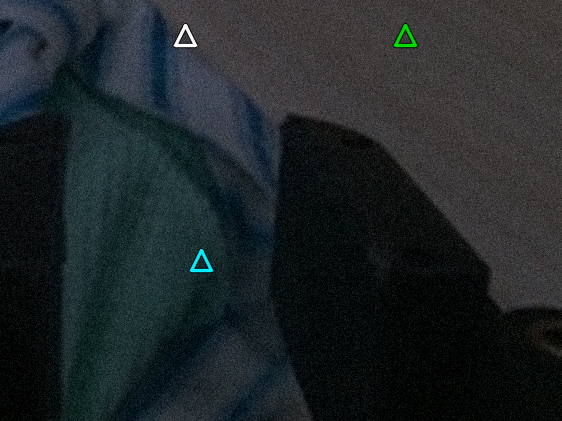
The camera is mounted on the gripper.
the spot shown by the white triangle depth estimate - 17 cm.
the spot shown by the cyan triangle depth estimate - 13 cm.
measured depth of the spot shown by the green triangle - 17 cm.
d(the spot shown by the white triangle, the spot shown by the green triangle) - 4 cm.
